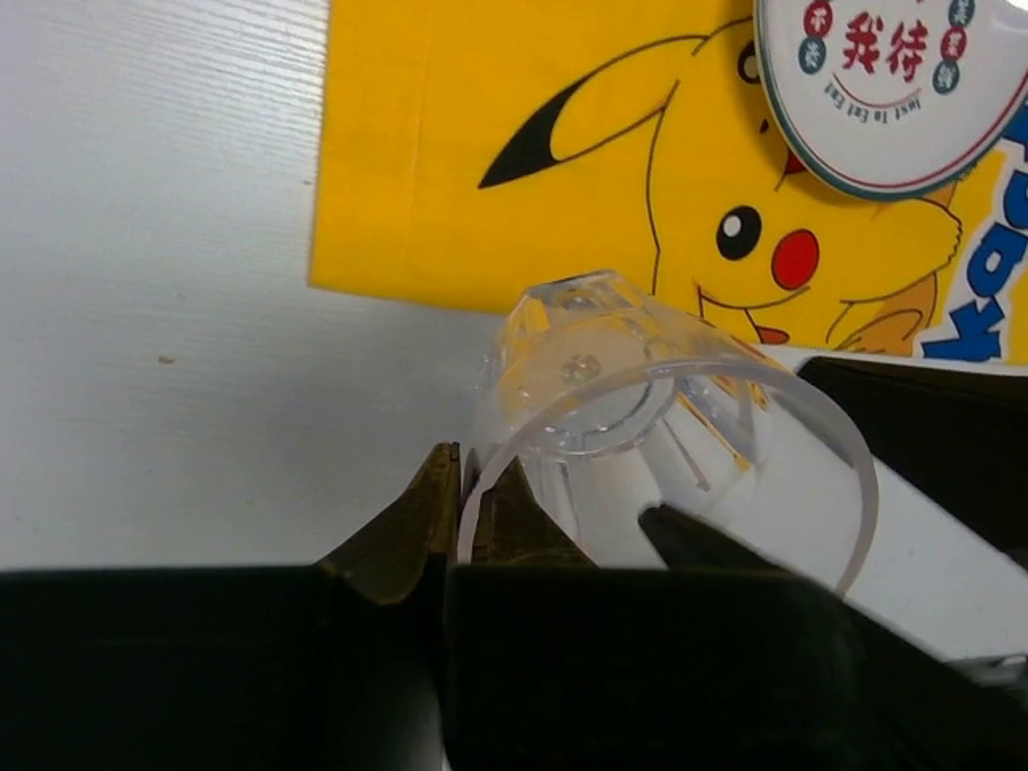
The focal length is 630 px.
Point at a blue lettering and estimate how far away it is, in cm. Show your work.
Location: (975, 344)
Edges: (961, 359), (966, 304)
Span in pixels = √((966 - 961)² + (359 - 304)²) = 55 px
Real span ≈ 3.8 cm
Depth = focal length × real span / span in pixels = 630 × 3.8 / 55 = 43.5 cm
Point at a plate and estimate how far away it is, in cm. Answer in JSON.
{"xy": [893, 92], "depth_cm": 34.7}
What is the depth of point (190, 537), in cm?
31.1
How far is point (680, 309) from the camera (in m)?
0.35
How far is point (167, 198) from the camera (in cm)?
26.3
